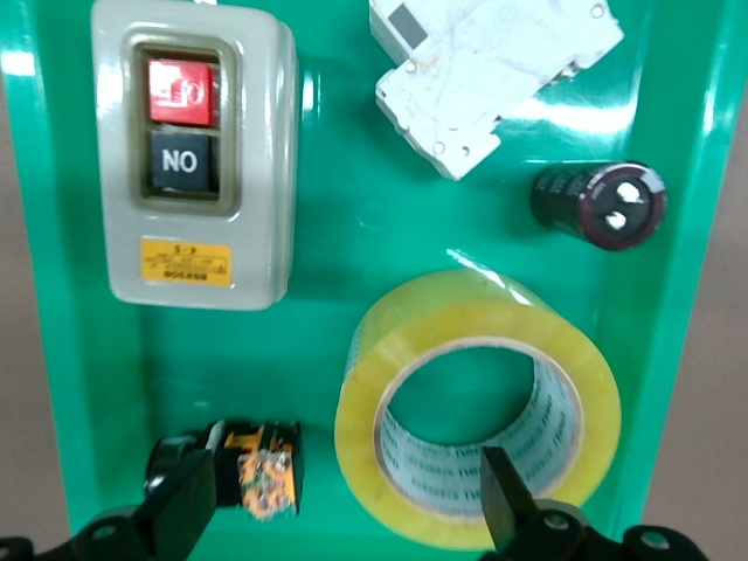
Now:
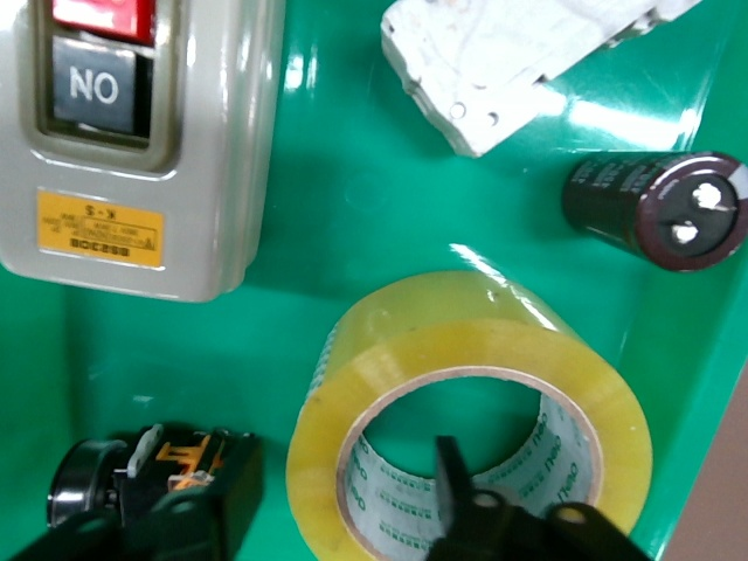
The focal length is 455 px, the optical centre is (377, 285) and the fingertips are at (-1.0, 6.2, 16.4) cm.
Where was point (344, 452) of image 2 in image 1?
[378, 416]
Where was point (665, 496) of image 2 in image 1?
[641, 437]
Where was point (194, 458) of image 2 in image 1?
[255, 443]
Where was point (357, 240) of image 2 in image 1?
[370, 253]
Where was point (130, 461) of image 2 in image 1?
[206, 447]
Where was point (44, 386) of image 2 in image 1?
[130, 395]
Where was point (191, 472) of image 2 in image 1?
[255, 453]
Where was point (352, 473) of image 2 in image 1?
[385, 440]
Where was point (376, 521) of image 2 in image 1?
[409, 477]
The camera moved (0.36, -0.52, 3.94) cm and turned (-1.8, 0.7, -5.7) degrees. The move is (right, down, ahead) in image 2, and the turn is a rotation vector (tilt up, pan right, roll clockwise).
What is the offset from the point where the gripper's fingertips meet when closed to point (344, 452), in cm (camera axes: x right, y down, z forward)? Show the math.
Same point in image 1: (378, 416)
Lens distortion: small
With the camera's turn undone = (378, 416) rotated by (1.8, -0.7, 5.7) degrees = (360, 400)
Shift in y = 400 − 452 = -52 px
Pixels from centre = 400 − 285 = 115 px
Depth = (focal length × move down − pixels from centre × move ahead) / shift = (455 × (-0.52) − 115 × 3.94) / (-52) = (-236.6 − 453.1) / (-52) = -689.7 / (-52) = 13.3 cm
Right of the camera = (x − centre x) × depth / focal length = (344 − 377) × 13.3 / 455 = -1.0 cm
Down from the camera = (y − centre y) × depth / focal length = (452 − 285) × 13.3 / 455 = 4.9 cm
From the fingertips = (right, down, depth) − fingertips = (-1.0, 4.9, 13.3) − (-1.0, 6.2, 16.4) = (0.0, -1.3, -3.1) cm
Between the fingers? maybe
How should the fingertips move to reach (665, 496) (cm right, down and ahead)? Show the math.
Same point in image 1: (641, 437)
Lens distortion: small
With the camera's turn undone = (641, 437) rotated by (1.8, -0.7, 5.7) degrees = (615, 445)
Shift in y = 445 − 496 = -51 px
Pixels from centre = 445 − 285 = 160 px
Depth = (focal length × move down − pixels from centre × move ahead) / shift = (455 × (-0.52) − 160 × 3.94) / (-51) = (-236.6 − 630.4) / (-51) = -867 / (-51) = 17.0 cm
Right of the camera ≈ 10.9 cm
Down from the camera ≈ 8.0 cm
From the fingertips = (right, down, depth) − fingertips = (10.9, 8.0, 17.0) − (-1.0, 6.2, 16.4) = (11.9, 1.8, 0.6) cm
Between the fingers? no
